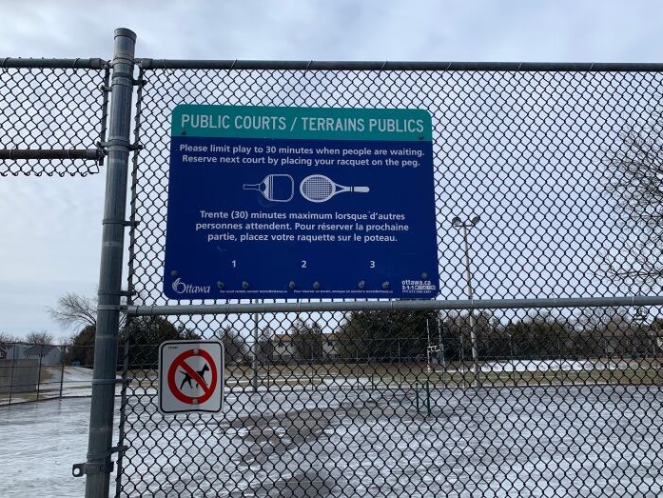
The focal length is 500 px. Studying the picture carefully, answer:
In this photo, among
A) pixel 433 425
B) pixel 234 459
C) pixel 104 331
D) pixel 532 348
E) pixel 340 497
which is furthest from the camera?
pixel 433 425

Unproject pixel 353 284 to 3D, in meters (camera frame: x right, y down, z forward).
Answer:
(0.12, 0.20, 2.81)

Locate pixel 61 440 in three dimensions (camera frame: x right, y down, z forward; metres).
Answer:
(-6.22, 4.40, 11.45)

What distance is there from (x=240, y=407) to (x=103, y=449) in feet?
52.3

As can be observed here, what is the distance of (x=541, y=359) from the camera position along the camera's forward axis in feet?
10.9

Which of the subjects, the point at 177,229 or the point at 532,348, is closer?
the point at 177,229

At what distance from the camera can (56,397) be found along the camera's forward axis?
23959mm

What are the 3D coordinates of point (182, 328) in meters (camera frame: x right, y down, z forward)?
(-0.85, 0.45, 2.83)

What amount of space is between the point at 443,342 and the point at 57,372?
44.8 metres

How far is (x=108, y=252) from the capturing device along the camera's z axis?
260cm

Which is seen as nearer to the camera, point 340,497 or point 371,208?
point 371,208

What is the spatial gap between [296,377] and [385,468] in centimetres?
535

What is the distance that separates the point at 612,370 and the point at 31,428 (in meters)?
14.6

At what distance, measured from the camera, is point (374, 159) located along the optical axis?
296cm

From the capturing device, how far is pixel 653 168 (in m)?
3.59

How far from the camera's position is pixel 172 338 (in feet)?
9.54

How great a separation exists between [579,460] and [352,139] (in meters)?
7.90

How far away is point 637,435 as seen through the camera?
11104mm

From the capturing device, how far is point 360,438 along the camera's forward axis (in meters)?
10.7

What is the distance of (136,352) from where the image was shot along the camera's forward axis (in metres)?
2.84

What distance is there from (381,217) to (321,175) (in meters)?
0.42

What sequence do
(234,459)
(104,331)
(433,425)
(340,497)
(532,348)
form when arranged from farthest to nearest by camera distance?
(433,425)
(234,459)
(340,497)
(532,348)
(104,331)

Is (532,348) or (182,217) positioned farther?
(532,348)
